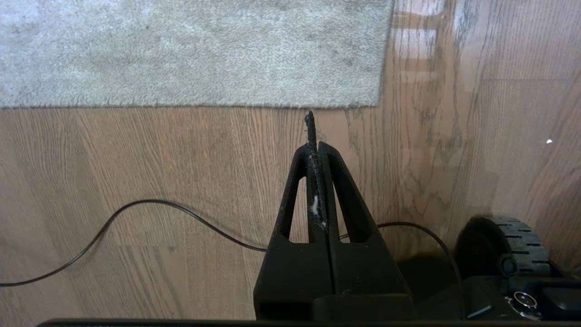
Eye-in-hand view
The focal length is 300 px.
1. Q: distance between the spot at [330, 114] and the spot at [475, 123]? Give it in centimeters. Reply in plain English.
The Euclidean distance from the spot at [330, 114] to the spot at [475, 123] measures 22.9 centimeters.
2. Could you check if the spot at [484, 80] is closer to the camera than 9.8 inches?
no
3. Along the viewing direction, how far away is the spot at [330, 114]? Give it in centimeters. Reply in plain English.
The camera is separated from the spot at [330, 114] by 46.3 centimeters.
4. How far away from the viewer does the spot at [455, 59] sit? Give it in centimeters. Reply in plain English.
In camera coordinates, the spot at [455, 59] has a depth of 42.4 centimeters.
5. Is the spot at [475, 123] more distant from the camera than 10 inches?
yes
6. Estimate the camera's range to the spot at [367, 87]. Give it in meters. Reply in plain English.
Measured from the camera, the spot at [367, 87] is 0.428 meters away.
